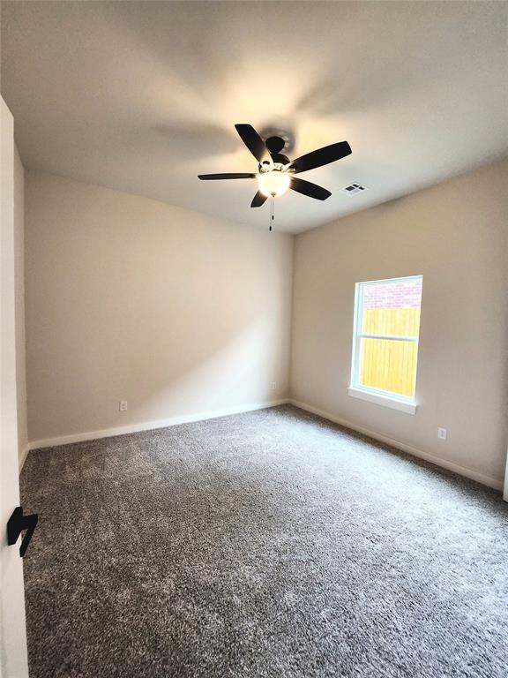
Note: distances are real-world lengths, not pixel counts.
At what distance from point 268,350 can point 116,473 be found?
2.71 metres

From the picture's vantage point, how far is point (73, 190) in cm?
303

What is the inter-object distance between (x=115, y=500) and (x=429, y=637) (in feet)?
6.80

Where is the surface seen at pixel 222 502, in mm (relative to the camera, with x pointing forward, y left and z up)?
(2227, 243, -1272)

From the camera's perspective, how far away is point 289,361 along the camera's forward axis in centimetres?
487

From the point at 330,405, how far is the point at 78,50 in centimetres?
416

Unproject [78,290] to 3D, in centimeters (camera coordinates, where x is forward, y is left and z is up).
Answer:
(311, 191, 53)

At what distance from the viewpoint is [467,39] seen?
143 cm

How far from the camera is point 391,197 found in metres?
3.24

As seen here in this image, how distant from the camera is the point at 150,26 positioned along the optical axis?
142 centimetres

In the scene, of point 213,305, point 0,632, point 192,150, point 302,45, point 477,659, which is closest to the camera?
point 0,632

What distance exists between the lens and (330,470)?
9.02ft

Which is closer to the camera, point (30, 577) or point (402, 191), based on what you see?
point (30, 577)

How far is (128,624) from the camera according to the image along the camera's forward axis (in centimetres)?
132

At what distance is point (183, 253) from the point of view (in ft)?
12.3

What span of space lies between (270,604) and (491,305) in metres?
2.84

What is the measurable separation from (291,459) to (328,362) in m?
1.67

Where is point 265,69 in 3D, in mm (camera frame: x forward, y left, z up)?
(1617, -67, 1522)

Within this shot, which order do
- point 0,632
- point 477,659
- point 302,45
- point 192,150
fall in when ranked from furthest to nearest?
point 192,150
point 302,45
point 477,659
point 0,632

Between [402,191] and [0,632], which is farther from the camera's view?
[402,191]

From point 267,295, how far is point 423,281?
2.18 m

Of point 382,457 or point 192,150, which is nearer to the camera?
point 192,150

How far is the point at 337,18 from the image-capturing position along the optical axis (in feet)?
4.42
